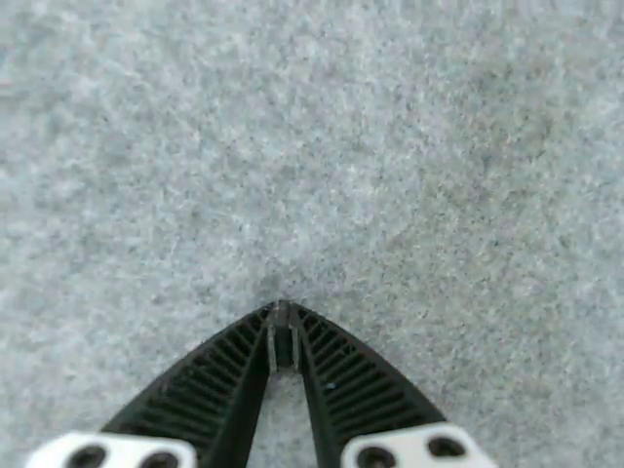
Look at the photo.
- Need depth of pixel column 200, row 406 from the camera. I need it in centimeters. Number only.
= 8.7
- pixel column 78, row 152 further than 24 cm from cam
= No
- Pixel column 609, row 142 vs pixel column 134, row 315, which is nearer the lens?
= pixel column 134, row 315
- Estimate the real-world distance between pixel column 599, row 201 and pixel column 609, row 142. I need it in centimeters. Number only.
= 1.9
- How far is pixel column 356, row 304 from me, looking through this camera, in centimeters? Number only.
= 13.0
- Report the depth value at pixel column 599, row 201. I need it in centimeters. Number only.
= 14.4
